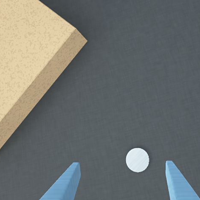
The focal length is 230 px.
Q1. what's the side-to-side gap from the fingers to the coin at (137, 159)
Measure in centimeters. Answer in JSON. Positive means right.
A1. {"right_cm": 1.2}

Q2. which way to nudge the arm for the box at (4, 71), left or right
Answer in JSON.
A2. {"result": "left"}

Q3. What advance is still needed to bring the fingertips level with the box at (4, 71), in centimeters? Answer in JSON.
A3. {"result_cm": 11.5}

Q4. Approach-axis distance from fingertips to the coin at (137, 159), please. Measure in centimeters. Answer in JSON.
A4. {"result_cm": 7.1}

